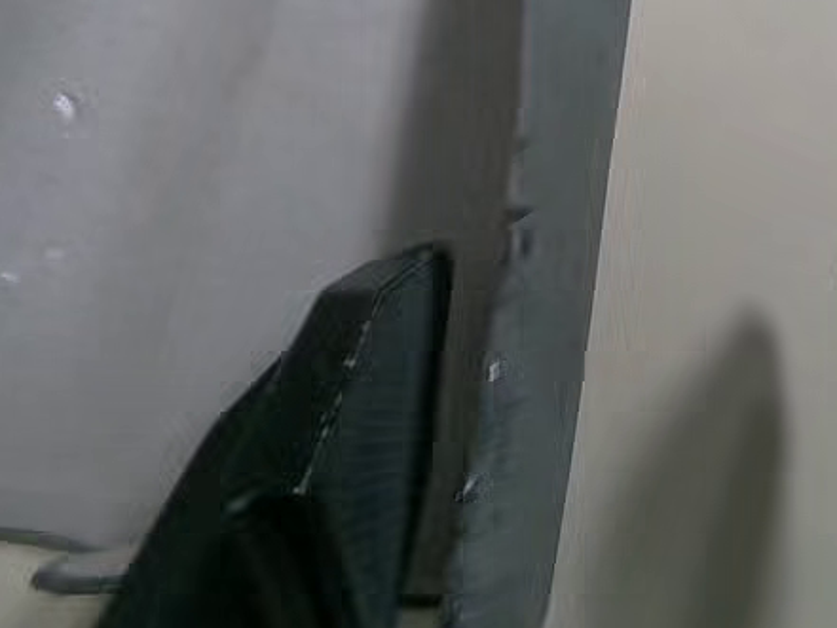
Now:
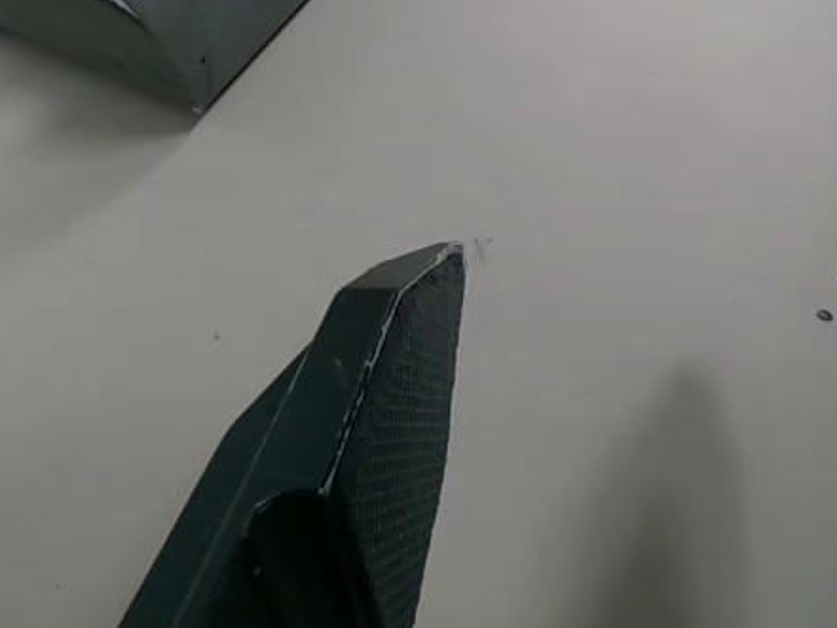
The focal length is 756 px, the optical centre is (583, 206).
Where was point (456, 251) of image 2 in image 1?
on the gripper
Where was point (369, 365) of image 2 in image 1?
on the gripper
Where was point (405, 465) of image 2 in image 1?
on the gripper
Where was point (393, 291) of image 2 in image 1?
on the gripper
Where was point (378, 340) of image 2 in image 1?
on the gripper
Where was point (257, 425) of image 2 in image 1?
on the gripper
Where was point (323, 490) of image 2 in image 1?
on the gripper
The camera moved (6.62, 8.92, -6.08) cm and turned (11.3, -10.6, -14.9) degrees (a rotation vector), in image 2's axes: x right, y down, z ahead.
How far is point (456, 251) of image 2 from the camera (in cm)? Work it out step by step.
Match in image 1: it moves with the camera, so can't triangulate
Depth ≈ 10.4 cm
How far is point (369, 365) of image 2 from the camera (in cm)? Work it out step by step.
Match in image 1: it moves with the camera, so can't triangulate
Depth ≈ 6.8 cm
